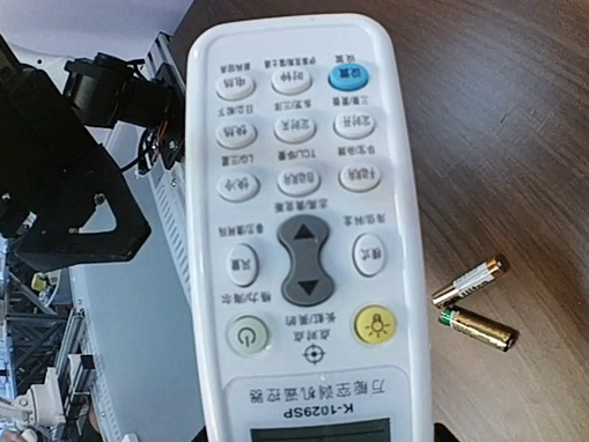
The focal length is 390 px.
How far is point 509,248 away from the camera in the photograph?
0.187 meters

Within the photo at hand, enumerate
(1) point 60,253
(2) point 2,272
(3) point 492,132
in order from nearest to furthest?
(1) point 60,253 → (3) point 492,132 → (2) point 2,272

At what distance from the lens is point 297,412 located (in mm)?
71

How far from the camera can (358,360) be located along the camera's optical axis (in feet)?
0.237

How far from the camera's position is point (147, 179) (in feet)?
1.729

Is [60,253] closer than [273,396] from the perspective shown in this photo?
No

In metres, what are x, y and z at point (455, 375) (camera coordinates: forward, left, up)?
(0.197, -0.091, -0.087)

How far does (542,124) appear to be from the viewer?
0.181 metres

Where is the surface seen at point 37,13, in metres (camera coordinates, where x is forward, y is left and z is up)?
(0.482, 0.419, 0.337)

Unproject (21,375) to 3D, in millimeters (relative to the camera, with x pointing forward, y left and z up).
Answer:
(2531, 2282, -1234)

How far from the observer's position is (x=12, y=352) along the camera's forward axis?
8.319 ft

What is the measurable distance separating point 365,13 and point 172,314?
364 millimetres

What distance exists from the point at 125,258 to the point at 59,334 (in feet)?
12.226

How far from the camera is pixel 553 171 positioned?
0.571ft

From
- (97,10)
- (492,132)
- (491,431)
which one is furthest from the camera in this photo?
(97,10)

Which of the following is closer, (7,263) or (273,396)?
(273,396)

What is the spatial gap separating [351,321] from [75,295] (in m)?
0.877

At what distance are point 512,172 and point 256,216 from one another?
0.565 ft

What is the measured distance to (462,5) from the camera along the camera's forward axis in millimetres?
223

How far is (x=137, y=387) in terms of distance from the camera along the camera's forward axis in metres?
0.486
